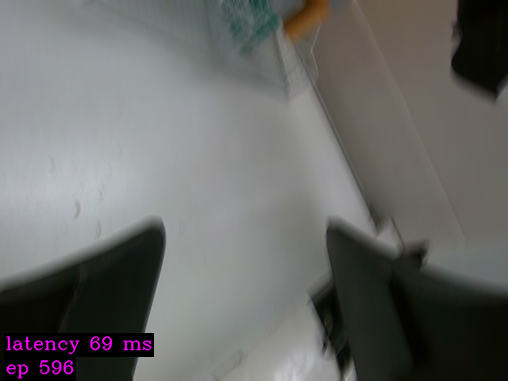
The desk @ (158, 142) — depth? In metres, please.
0.374 metres
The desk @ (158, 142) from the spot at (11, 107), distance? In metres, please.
0.143 metres
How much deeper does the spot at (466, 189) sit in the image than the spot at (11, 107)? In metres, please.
0.371 metres
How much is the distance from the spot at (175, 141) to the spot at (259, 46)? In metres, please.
0.331 metres
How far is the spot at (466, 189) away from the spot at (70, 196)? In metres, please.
0.714 metres
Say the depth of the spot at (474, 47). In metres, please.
0.340 metres
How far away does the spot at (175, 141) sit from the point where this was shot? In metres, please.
0.393 metres
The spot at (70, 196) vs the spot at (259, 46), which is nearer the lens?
The spot at (70, 196)
